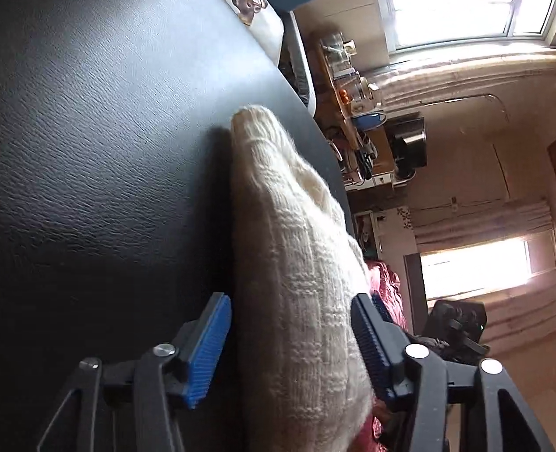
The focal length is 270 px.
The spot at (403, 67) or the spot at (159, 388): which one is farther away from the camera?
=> the spot at (403, 67)
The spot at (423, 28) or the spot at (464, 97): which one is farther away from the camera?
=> the spot at (464, 97)
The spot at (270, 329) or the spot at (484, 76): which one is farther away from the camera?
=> the spot at (484, 76)
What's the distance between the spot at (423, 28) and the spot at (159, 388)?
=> about 1.963 meters
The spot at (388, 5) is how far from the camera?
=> about 1.002 meters
